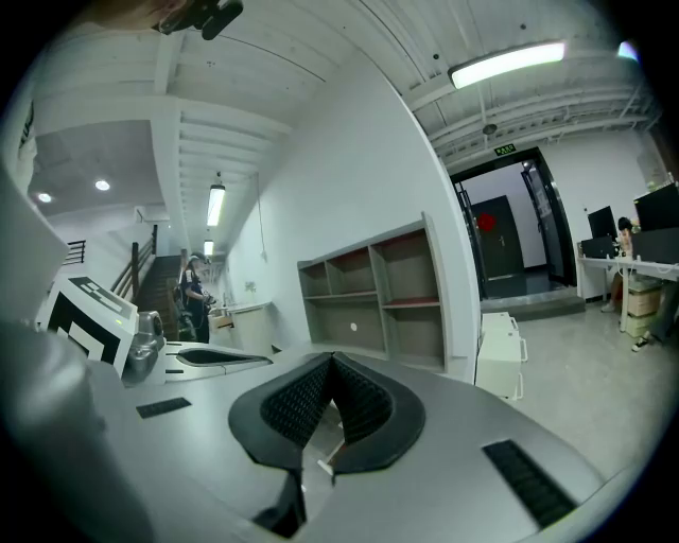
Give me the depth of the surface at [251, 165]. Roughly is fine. 1733 millimetres.
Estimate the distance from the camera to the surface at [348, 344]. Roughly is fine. 958 millimetres.
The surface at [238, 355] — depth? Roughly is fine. 140 millimetres.
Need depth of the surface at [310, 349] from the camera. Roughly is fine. 968 millimetres.
